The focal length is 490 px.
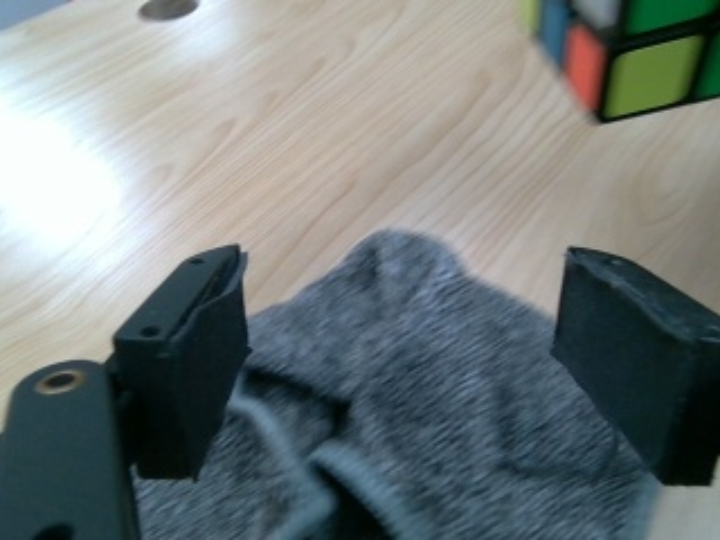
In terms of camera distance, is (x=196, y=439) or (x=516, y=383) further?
(x=516, y=383)

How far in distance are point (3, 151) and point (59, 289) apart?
12.5 cm

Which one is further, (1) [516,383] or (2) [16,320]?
(2) [16,320]

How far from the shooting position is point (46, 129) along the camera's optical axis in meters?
0.294

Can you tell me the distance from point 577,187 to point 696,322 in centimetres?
19.3

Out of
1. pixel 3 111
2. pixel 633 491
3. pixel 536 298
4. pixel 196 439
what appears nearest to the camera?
pixel 196 439

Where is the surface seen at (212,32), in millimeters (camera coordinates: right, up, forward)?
(-111, 178, 364)

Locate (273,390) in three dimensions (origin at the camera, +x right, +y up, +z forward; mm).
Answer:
(-32, -44, 178)

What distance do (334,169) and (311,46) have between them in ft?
0.448

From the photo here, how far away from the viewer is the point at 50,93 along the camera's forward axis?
1.048ft

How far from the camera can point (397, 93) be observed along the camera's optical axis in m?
0.304

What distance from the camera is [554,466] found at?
0.159 m

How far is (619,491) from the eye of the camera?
0.155m

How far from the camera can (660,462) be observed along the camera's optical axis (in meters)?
0.073

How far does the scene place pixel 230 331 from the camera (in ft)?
0.297

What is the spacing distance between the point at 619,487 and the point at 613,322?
10.1cm

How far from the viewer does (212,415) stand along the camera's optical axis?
0.082m
